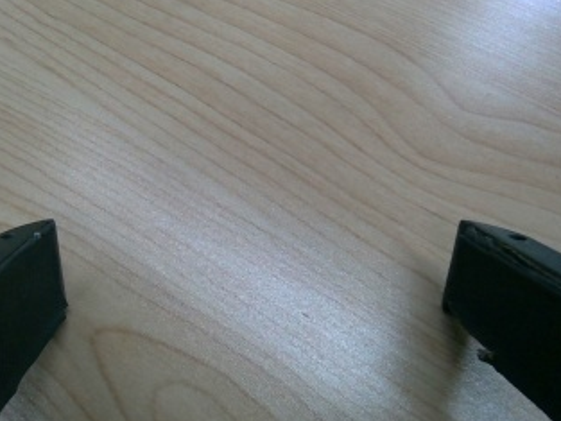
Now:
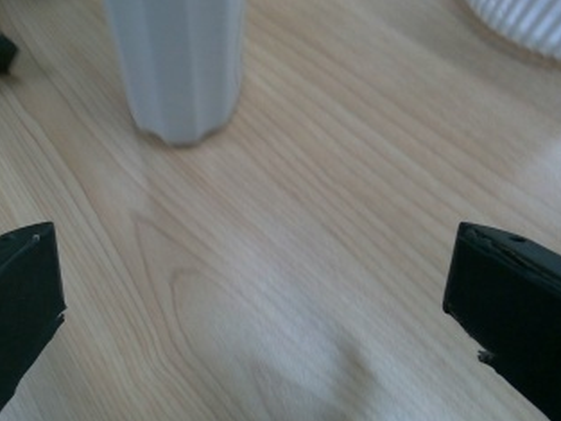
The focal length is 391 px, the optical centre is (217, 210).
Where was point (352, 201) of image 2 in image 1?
[74, 34]
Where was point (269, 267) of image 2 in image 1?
out of view
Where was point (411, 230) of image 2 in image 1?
[138, 48]
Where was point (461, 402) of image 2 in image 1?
[179, 194]
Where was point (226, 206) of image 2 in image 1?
out of view
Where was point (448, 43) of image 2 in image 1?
out of view
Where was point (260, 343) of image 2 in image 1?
out of view
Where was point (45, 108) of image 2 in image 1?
out of view
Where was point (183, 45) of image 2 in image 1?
out of view
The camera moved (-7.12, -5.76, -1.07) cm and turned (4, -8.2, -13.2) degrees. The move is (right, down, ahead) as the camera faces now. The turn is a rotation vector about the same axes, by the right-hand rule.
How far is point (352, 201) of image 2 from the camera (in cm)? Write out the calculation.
Match in image 1: (74, 34)
Lens distortion: small
Without the rotation = (74, 34) rotated by (-4, 8.2, 13.2) degrees = (175, 51)
Parallax in x = 175 - 352 = -177 px
Pixels from centre = 175 - 217 = -42 px
Depth = (focal length * move right - pixels from centre * move ahead) / parallax = (391 * (-7.12) - (-42) * (-1.07)) / (-177) = (-2783.92 - 44.94) / (-177) = -2828.86 / (-177) = 16.0 cm
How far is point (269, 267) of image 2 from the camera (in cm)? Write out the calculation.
Match in image 1: out of view, so can't triangulate
Depth: about 14.6 cm
